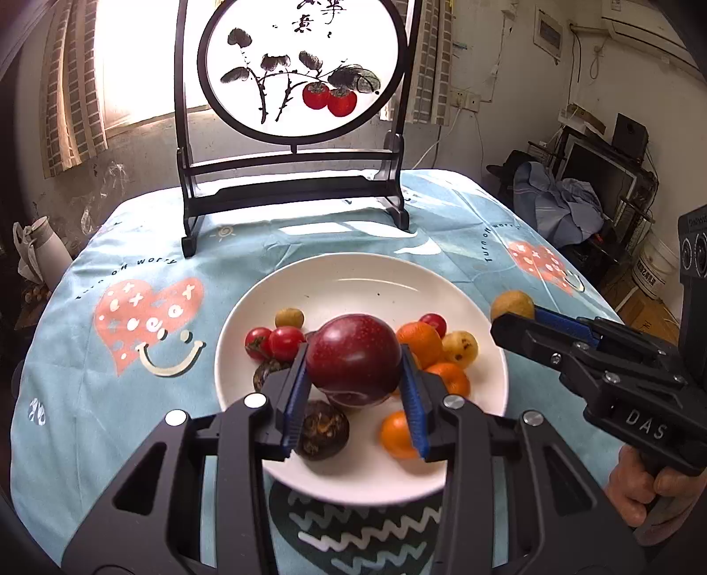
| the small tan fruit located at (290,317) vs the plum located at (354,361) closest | The plum |
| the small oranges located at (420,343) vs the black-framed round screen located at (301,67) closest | The small oranges |
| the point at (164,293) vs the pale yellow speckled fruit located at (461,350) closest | The pale yellow speckled fruit located at (461,350) |
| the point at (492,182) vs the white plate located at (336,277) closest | The white plate located at (336,277) |
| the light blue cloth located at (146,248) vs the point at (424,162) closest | The light blue cloth located at (146,248) |
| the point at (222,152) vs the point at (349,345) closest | The point at (349,345) |
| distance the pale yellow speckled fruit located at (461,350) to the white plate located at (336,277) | 6.1 in |
